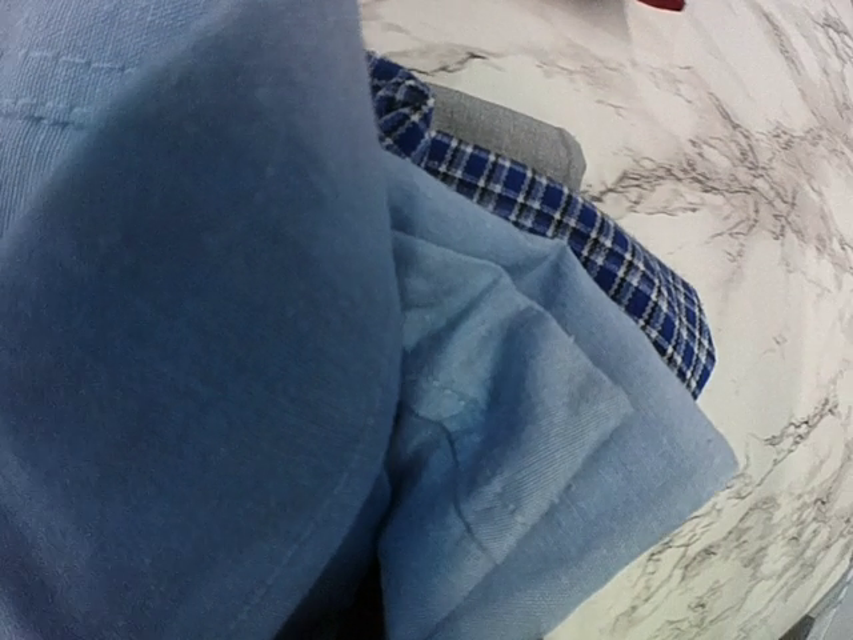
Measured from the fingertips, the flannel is 79 millimeters away.
